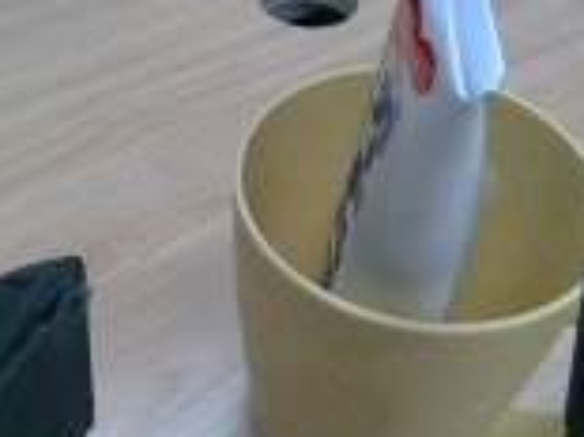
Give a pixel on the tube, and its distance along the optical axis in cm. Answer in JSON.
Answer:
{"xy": [423, 137], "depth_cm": 13.9}

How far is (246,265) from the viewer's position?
0.19m

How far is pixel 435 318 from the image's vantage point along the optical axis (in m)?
0.18

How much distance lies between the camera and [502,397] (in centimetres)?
19.8

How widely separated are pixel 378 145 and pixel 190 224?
158 mm

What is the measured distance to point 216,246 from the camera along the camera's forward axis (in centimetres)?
30.5

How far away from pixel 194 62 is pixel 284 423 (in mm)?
207

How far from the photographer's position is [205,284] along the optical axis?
0.961ft

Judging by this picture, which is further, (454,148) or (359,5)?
(359,5)

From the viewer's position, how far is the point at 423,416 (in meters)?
0.19

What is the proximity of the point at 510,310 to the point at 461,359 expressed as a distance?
0.07 metres

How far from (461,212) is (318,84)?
0.07 m

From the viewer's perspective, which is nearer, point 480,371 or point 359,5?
point 480,371

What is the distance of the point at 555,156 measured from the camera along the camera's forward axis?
20.9 cm

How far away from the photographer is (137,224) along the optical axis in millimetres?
310

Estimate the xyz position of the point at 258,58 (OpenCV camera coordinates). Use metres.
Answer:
(-0.016, -0.074, 0.386)

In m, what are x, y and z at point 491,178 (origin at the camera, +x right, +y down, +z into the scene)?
(0.055, -0.011, 0.229)

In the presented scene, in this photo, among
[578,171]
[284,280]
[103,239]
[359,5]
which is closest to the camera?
[284,280]

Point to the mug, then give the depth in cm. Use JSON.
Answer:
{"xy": [359, 386], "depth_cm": 18.2}
